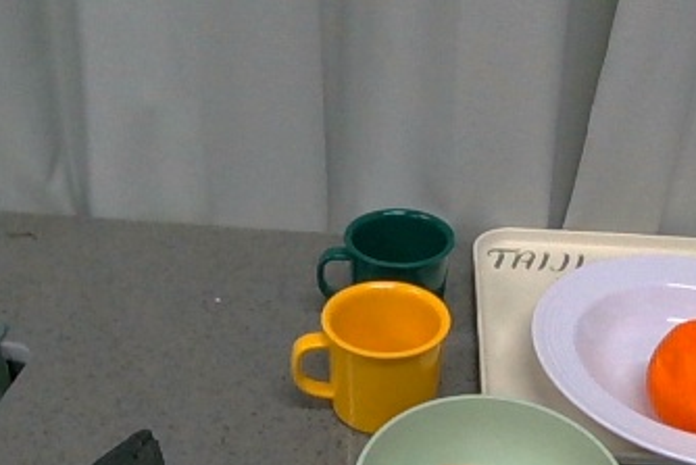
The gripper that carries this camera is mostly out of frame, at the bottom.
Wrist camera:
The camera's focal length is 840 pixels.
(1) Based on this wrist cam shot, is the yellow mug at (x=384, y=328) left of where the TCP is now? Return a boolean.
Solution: True
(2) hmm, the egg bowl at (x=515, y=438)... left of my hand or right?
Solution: right
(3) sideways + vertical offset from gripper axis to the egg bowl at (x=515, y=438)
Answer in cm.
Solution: right: 4; down: 23
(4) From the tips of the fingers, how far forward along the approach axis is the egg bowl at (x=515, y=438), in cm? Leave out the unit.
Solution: 29
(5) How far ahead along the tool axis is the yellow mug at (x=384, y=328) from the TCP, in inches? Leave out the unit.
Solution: 15
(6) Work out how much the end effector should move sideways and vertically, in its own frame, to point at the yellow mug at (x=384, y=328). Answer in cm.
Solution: left: 4; down: 21
